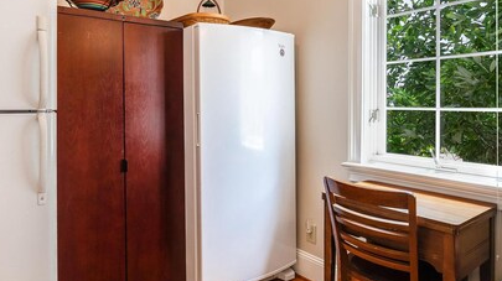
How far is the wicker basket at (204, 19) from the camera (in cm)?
214.1
